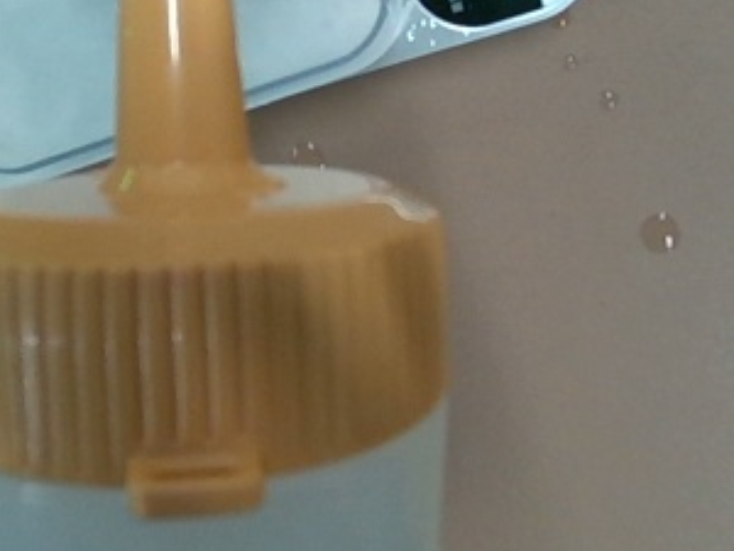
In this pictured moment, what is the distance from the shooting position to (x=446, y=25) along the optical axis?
262 mm

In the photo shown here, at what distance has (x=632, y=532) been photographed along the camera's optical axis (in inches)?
13.76

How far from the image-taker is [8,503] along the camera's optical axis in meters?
0.07

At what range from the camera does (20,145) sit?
0.27 metres

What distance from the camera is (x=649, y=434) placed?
0.33 metres

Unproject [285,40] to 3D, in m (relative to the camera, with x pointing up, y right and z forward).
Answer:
(0.064, -0.022, 0.253)

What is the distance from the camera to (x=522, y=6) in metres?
0.26

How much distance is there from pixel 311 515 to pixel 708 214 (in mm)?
250

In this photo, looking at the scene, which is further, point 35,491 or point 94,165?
point 94,165

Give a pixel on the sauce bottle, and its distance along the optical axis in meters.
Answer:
[182, 468], 0.071 meters

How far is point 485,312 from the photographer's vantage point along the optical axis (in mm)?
320

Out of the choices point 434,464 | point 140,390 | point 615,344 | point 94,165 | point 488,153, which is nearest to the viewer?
point 140,390

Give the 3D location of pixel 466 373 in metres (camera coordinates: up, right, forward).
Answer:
(-0.033, 0.034, 0.330)

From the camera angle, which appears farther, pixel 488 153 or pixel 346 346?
pixel 488 153

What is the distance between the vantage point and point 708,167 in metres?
0.29

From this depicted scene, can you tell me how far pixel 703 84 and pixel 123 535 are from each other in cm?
25.2

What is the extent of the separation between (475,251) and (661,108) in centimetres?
7.2
